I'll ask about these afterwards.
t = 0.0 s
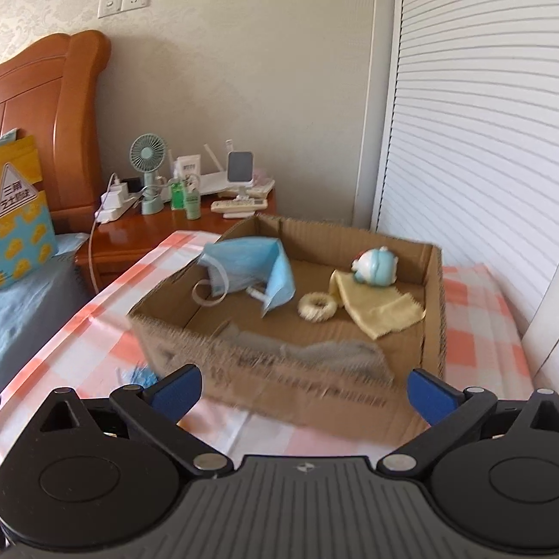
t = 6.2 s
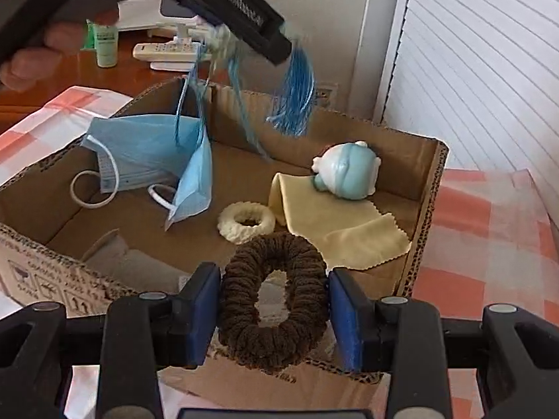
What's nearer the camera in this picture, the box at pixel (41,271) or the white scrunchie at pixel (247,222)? the box
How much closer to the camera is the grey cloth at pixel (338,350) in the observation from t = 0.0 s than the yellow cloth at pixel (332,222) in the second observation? 0.097 metres
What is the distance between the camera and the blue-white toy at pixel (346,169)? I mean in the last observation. approximately 0.387 metres
